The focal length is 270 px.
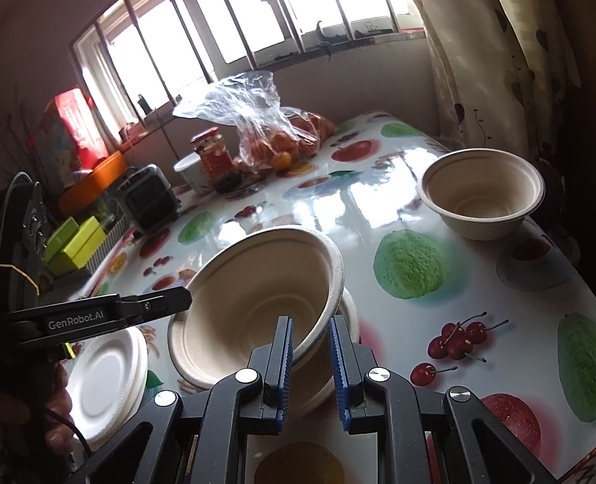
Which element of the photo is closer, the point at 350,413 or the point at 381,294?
the point at 350,413

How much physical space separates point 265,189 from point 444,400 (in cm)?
45.7

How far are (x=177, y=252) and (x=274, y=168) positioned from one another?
0.247 metres

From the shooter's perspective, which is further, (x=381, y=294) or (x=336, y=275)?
(x=381, y=294)

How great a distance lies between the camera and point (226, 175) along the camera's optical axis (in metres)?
0.533

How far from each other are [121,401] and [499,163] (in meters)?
0.465

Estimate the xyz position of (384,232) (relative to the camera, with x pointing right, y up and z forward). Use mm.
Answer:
(95, 11, 282)

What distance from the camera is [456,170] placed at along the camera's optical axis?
25.2cm

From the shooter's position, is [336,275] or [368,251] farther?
[368,251]

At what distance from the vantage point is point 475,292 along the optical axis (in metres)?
0.182

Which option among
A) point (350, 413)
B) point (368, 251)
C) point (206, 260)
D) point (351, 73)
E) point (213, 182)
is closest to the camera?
point (350, 413)

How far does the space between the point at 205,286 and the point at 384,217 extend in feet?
0.693

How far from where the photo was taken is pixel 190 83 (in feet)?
2.190

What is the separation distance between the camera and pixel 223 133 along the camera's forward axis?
0.743 meters

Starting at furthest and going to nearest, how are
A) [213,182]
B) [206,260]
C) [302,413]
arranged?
1. [213,182]
2. [206,260]
3. [302,413]

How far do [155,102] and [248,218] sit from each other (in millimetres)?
646

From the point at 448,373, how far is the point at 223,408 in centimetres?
15.9

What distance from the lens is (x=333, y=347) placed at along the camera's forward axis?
99 mm

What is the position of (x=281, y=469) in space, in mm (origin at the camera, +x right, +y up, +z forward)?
(-13, -156, 134)

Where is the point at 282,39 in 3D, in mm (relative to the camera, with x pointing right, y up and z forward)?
(-54, 628, 645)

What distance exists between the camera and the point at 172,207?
1.829ft

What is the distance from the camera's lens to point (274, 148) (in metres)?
0.506

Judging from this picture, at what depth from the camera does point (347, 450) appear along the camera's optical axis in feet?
0.437
